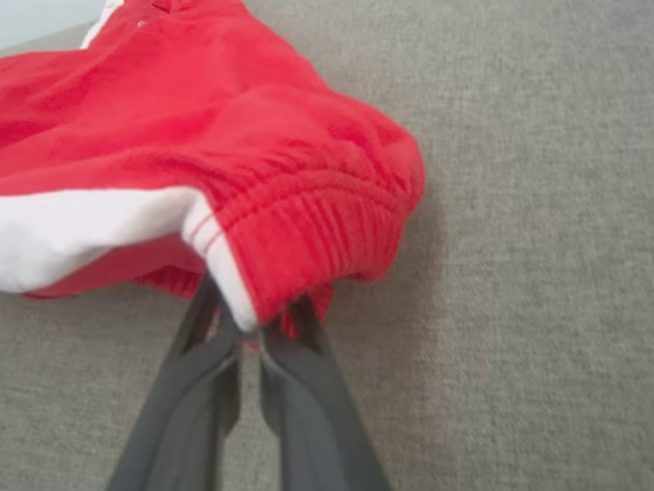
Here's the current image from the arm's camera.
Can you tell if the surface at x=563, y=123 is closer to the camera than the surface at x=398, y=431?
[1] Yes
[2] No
[2]
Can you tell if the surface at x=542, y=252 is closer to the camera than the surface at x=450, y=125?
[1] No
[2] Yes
[2]
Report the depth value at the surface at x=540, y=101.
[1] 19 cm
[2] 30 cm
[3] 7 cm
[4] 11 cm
[1]
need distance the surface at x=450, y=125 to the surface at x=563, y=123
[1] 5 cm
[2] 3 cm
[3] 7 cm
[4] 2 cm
[2]
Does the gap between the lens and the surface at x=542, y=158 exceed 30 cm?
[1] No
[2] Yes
[1]
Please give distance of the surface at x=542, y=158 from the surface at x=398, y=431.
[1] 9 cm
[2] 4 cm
[1]
